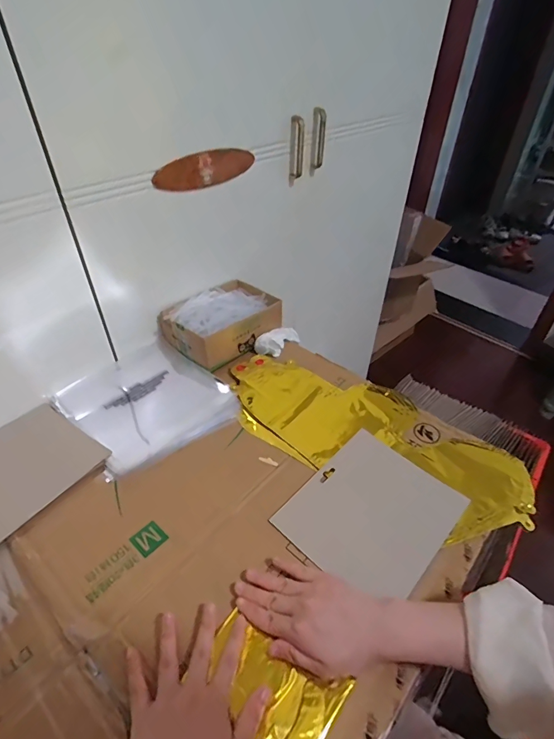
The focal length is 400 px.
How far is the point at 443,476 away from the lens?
0.53 m

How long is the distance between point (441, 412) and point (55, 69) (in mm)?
1002

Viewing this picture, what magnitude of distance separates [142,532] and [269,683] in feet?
0.68

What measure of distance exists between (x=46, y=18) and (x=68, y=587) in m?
0.69

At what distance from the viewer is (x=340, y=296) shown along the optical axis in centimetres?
145.5

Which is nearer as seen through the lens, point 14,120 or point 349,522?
point 349,522

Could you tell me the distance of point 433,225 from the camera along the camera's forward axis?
1767 millimetres

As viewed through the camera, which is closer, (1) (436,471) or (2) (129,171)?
(1) (436,471)

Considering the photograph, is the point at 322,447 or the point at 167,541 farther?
the point at 322,447

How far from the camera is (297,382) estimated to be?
651mm

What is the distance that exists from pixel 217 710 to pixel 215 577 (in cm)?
11.9

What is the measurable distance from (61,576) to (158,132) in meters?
0.62

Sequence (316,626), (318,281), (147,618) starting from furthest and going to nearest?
(318,281), (147,618), (316,626)

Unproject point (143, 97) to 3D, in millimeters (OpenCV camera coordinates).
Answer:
(-192, -390, 582)

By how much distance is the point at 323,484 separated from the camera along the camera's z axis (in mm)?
510

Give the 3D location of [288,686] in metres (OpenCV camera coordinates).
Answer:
(0.011, 0.290, 0.354)

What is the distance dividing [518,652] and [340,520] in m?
0.20

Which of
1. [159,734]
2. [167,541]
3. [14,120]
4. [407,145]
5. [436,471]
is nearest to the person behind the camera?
[159,734]

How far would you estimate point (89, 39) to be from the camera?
537 millimetres

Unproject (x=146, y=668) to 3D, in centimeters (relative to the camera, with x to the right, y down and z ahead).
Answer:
(-12.2, 28.0, 36.2)

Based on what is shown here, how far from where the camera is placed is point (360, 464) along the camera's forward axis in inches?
20.86

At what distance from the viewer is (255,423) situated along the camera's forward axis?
585 millimetres

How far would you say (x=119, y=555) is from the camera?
44.0 centimetres
